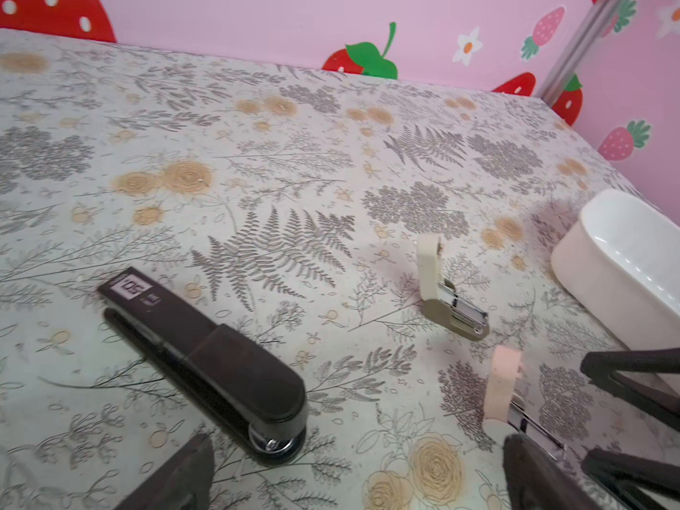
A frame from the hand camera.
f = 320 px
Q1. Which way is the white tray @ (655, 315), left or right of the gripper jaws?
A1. right

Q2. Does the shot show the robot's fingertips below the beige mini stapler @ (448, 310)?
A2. yes

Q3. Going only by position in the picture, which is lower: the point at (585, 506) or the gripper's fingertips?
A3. the point at (585, 506)

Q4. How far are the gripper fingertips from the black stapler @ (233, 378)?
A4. ~9.4 centimeters

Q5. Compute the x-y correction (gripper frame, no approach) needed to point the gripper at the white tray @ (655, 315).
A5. 27.7 centimeters right; 8.2 centimeters down

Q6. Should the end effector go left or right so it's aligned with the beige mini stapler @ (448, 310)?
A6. right

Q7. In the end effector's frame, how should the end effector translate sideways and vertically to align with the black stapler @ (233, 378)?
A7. 6.3 centimeters left; 3.2 centimeters down

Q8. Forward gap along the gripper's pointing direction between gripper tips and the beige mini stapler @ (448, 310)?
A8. ~16.8 centimeters

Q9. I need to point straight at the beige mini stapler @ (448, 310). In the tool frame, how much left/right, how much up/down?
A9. 7.8 centimeters right; 6.7 centimeters down

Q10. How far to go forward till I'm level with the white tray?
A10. ~18.3 centimeters

